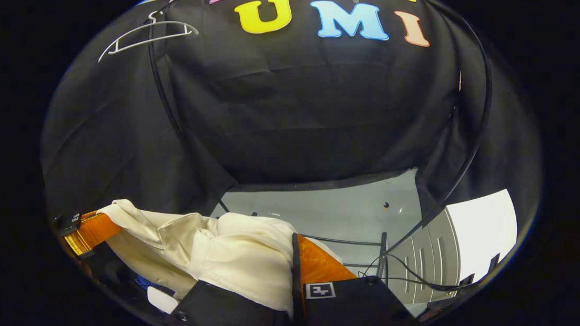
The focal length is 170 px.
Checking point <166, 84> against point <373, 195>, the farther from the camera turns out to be point <373, 195>.
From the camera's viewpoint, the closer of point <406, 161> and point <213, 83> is point <213, 83>.
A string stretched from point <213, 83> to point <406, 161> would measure 138 cm.
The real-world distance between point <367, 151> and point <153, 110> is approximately 136 cm.
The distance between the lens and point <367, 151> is 98 cm.
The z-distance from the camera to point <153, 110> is 70 cm.
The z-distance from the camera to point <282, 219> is 104 cm.
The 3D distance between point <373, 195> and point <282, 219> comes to 65 cm.
